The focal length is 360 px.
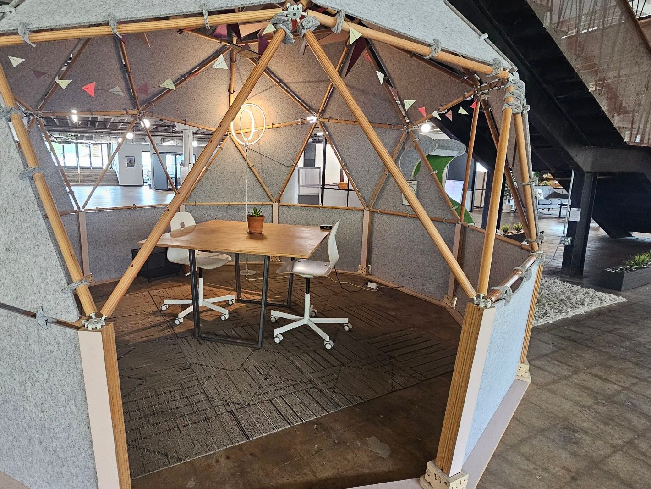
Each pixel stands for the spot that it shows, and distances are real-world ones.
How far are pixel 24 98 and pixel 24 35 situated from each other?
321 centimetres

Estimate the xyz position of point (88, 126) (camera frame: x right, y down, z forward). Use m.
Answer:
(-10.66, -5.29, 14.58)

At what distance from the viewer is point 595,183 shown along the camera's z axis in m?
6.47

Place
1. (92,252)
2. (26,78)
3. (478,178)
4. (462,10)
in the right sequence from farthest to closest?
(478,178) > (92,252) > (462,10) > (26,78)

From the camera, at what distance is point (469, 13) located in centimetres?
393

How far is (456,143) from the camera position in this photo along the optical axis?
3.84m

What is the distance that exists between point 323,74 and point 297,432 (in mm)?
4516

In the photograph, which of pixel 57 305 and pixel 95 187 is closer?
pixel 57 305

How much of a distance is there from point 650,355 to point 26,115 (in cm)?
739

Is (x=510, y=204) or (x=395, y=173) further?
(x=510, y=204)

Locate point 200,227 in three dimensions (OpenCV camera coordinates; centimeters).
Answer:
(-161, -22, 435)

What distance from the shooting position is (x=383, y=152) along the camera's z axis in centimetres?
181

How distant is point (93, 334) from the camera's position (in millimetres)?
1321

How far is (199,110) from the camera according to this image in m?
5.57

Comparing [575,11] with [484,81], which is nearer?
[484,81]

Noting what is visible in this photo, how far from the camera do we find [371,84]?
16.5 feet

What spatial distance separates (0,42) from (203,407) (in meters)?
2.47

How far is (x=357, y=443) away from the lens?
2.40m

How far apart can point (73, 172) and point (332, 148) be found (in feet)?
71.3

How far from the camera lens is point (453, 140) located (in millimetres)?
3835

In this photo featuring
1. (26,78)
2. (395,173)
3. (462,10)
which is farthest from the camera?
(462,10)

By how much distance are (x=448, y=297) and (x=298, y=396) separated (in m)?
2.74

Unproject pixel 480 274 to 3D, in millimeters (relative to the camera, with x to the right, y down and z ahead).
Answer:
(784, 153, 2018)
